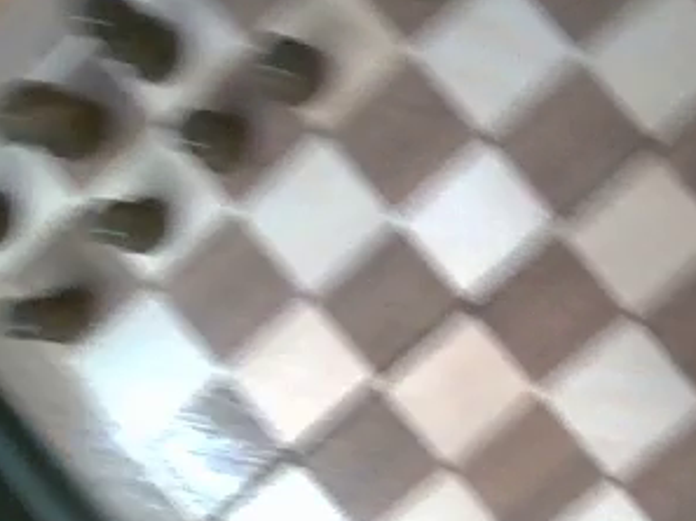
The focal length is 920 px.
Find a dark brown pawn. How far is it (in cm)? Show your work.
Location: (130, 31)
Endpoints: (109, 56), (141, 7)
Size in pixels = √((141 - 109)² + (56 - 7)²) = 59 px
True size ≈ 1.3 cm
Depth = focal length × true size / size in pixels = 920 × 1.3 / 59 = 20.3 cm
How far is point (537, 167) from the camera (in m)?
0.23
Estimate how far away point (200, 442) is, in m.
0.25
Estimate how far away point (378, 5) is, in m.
0.23
